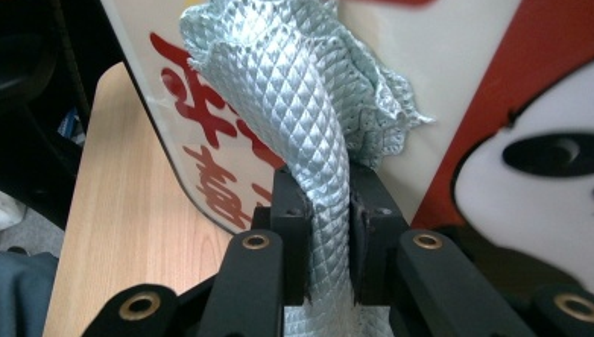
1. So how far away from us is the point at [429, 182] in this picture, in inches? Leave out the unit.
3.1
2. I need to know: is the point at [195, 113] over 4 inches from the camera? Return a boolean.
True
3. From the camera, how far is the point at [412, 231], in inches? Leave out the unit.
2.8
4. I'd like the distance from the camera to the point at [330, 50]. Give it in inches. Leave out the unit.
2.9
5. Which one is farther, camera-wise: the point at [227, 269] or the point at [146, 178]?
point at [146, 178]
